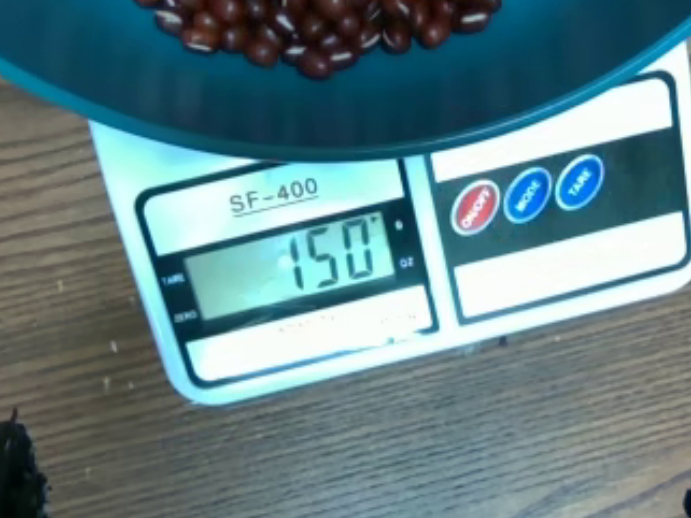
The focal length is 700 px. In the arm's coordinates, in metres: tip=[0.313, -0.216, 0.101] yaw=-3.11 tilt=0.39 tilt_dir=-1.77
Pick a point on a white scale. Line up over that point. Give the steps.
White scale: at (326, 269)
Where the gripper would land: (349, 316)
Error right in the picture ≈ -0.007 m
Error up in the picture ≈ 0.013 m
Picture right, in the arm's axes = (cos(yaw), sin(yaw)) = (cos(-3.11), sin(-3.11)) = (-1.000, -0.032)
Picture up, in the arm's axes = (-sin(yaw), cos(yaw)) = (0.032, -1.000)
Move = error right × picture right + error up × picture up = -0.007 × (-1.000, -0.032) + 0.013 × (0.032, -1.000) = (0.007, -0.013) m
Target = tip + move = (0.313, -0.216) + (0.007, -0.013) = (0.320, -0.229) m
Length of the move = √(0.007² + (-0.013)²) = 0.015 m
Already lined up (within 0.02 m)? 0.015 < 0.02, so yes
